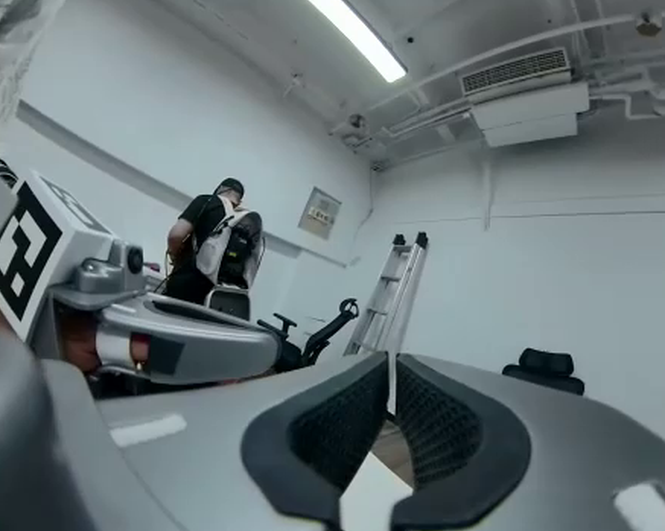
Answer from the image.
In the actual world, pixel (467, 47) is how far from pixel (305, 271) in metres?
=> 4.63 m
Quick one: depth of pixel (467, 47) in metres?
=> 1.96 m
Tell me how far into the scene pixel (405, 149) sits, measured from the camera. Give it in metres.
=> 4.33 m
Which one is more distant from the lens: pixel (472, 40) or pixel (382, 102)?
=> pixel (382, 102)
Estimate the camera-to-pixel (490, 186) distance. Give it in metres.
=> 2.79 m
